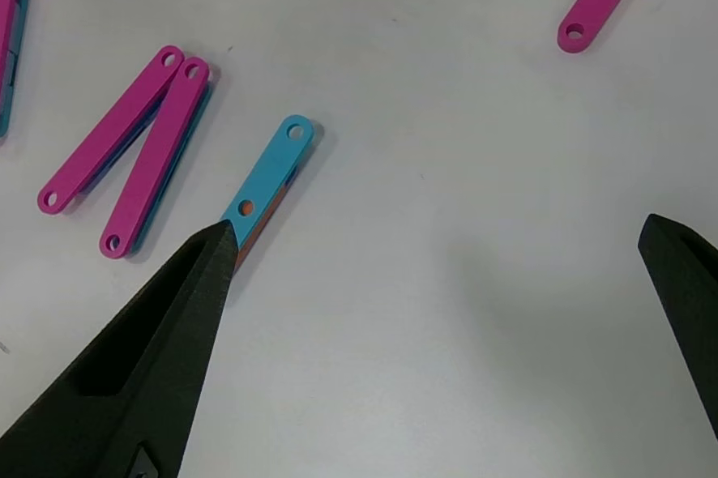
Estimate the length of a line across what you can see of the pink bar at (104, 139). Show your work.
Physical size ~ 12.9 cm
Edges: (43, 211), (180, 50)
Size in pixels = sqrt((180 - 43)**2 + (211 - 50)**2) = 211 px
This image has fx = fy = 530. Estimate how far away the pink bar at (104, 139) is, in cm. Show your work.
Depth = focal length * physical size / size in pixels = 530 * 12.9 / 211 = 32.4 cm
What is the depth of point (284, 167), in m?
0.29
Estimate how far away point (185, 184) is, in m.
0.31
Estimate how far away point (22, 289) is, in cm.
32.6
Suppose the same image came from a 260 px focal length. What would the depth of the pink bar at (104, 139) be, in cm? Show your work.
Depth = focal length * physical size / size in pixels = 260 * 12.9 / 211 = 15.9 cm
